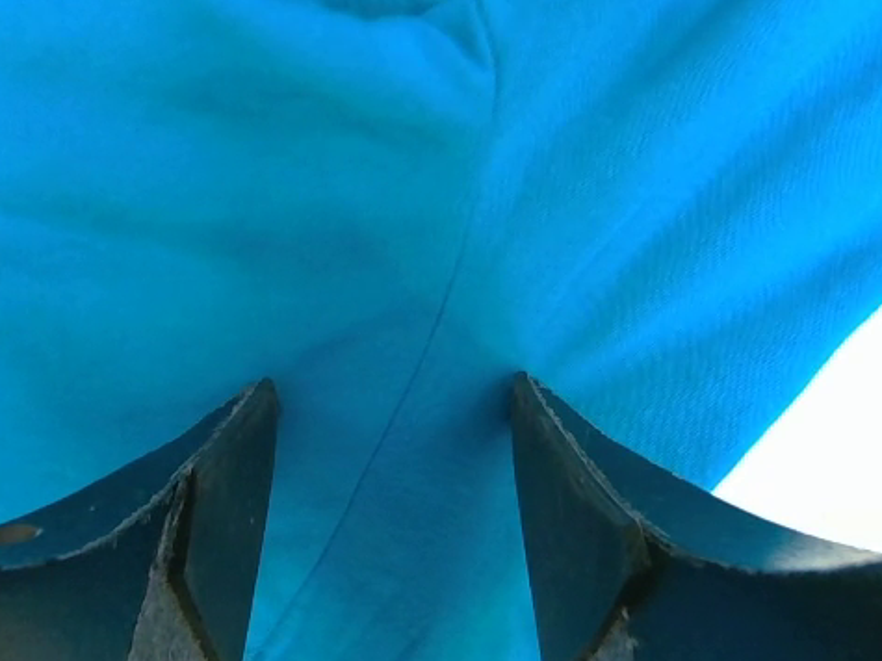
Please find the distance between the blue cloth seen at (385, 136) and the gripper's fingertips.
Around 53 millimetres
